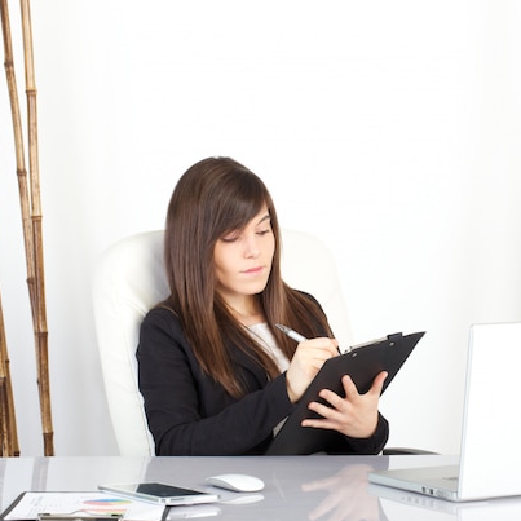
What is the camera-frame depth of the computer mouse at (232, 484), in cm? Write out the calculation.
Edges: (206, 480), (265, 485)
Physical size across the line of sight ~ 9.0 cm
Size in pixels = sqrt((265 - 206)**2 + (485 - 480)**2) = 59 px
Focal length ~ 1730 px
Distance from the camera = focal length * physical size / size in pixels = 1730 * 9.0 / 59 = 263.9 cm
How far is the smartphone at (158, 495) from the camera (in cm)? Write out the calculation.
Edges: (111, 484), (212, 503)
Physical size across the line of sight ~ 15.4 cm
Size in pixels = sqrt((212 - 111)**2 + (503 - 484)**2) = 103 px
Distance from the camera = focal length * physical size / size in pixels = 1730 * 15.4 / 103 = 258.7 cm
